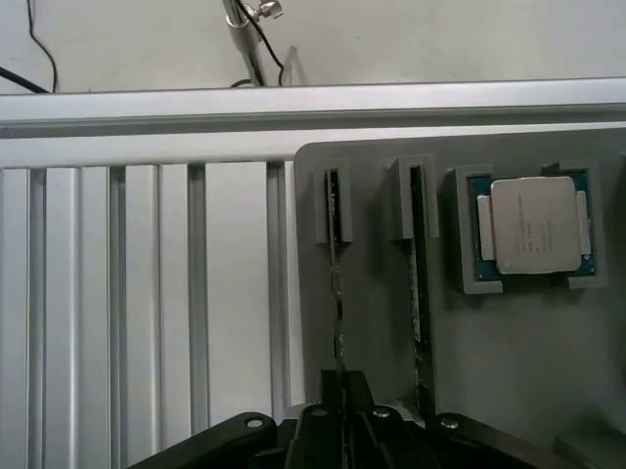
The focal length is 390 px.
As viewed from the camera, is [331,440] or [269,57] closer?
[331,440]

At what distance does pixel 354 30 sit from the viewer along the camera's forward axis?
109.2cm

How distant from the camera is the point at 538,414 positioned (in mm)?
180

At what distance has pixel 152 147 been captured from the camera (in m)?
0.193

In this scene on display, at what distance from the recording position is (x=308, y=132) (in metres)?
0.192

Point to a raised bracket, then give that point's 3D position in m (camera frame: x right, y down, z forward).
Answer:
[334,201], at (0.009, -0.016, 0.163)

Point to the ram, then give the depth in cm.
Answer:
(339,292), 17.4 cm

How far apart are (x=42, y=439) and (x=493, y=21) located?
4.390 feet

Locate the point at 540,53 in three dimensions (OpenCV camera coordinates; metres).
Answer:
(0.656, -0.535, 1.094)

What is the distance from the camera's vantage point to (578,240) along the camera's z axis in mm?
169

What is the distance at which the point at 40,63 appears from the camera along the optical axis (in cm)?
107.7

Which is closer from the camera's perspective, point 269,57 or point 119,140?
point 119,140

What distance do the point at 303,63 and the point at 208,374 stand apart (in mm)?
1057

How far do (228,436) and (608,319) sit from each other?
0.606 ft

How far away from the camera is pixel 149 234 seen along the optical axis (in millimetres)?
192

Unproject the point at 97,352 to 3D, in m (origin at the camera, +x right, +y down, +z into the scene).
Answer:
(-0.106, 0.056, 0.188)

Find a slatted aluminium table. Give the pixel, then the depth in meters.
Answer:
[146, 313], 0.190 meters

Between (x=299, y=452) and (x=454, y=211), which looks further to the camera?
(x=454, y=211)

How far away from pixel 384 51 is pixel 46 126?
107.1 cm

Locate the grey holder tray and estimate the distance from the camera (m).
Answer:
(509, 372), 0.181 m

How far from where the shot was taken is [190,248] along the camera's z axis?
0.632 feet

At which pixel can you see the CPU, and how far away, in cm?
[535,227], 16.9 cm
